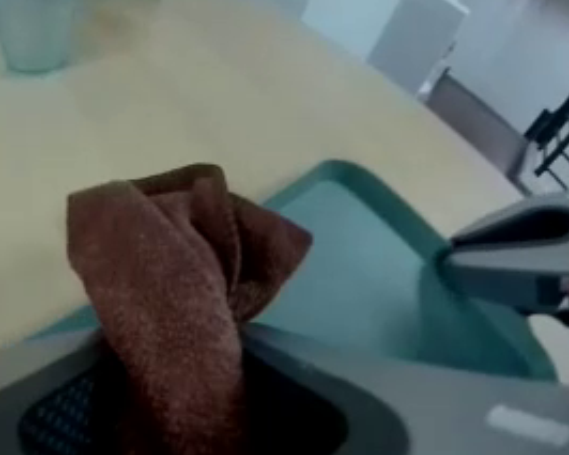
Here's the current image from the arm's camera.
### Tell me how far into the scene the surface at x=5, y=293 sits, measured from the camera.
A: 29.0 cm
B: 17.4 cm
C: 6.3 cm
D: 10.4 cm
D: 10.4 cm

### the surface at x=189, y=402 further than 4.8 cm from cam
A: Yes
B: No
A: Yes

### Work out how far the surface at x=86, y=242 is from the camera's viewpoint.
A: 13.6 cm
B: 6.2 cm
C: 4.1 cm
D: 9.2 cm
D: 9.2 cm

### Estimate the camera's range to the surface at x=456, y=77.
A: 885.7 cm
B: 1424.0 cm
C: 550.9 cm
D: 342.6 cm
D: 342.6 cm

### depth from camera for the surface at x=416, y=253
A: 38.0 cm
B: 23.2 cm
B: 23.2 cm

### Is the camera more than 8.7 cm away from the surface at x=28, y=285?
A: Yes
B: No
A: Yes

